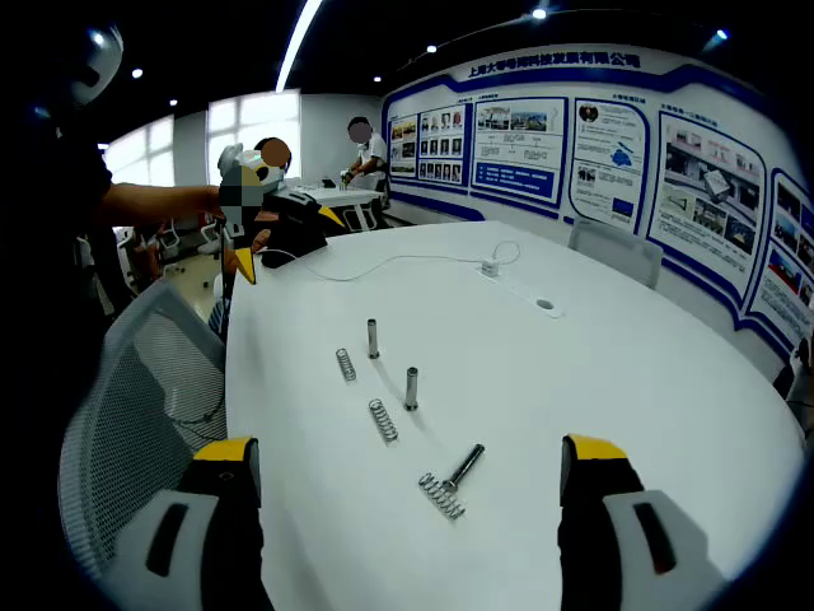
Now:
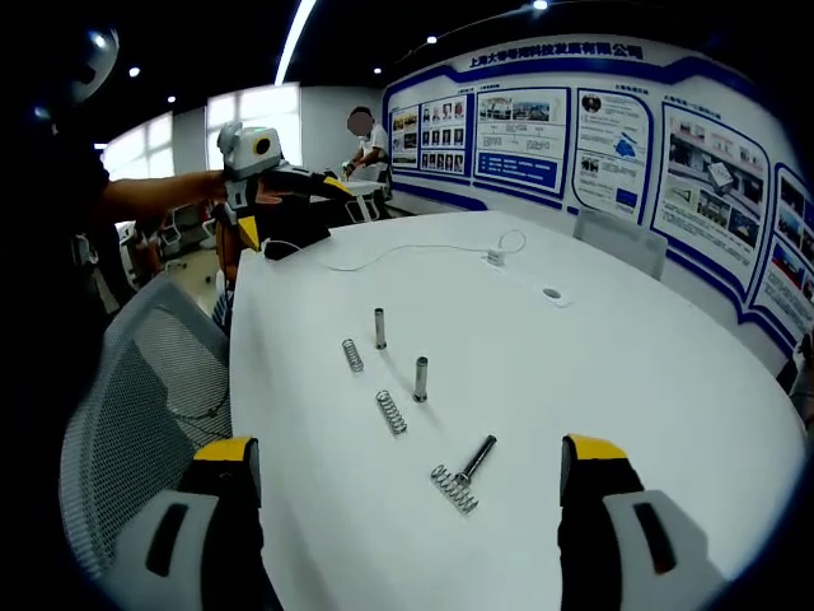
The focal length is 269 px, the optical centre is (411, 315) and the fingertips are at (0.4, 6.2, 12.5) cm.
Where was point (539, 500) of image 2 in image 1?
[528, 507]
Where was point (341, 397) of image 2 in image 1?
[335, 405]
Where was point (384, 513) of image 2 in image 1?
[375, 518]
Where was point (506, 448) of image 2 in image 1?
[495, 456]
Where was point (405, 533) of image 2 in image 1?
[394, 538]
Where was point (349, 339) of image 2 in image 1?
[342, 348]
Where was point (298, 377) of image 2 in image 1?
[293, 384]
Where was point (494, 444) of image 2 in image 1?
[482, 452]
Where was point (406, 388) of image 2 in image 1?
[397, 397]
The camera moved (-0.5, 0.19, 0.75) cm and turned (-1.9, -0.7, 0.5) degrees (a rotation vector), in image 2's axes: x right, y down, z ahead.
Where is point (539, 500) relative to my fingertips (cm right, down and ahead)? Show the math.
Match in image 1: (528, 507)
Lens distortion: too large to triangulate
Estimated depth: about 18.1 cm
Right of the camera: about 11.7 cm
Down from the camera: about 17.0 cm
From the fingertips = (right, down, depth) - fingertips = (11.7, 17.0, 18.1) - (0.4, 6.2, 12.5) = (11.3, 10.8, 5.6) cm
Between the fingers? no
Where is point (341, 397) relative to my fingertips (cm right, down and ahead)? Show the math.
Match in image 1: (335, 405)
Lens distortion: small
Without the rotation = (335, 405) rotated by (1.9, 0.7, -0.5) degrees = (340, 396)
Disparity in x = 340 - 341 = -1 px, too small to triangulate
Estimated depth: about 29.1 cm
Right of the camera: about -8.0 cm
Down from the camera: about 9.5 cm
From the fingertips = (right, down, depth) - fingertips = (-8.0, 9.5, 29.1) - (0.4, 6.2, 12.5) = (-8.4, 3.3, 16.6) cm
Between the fingers? no
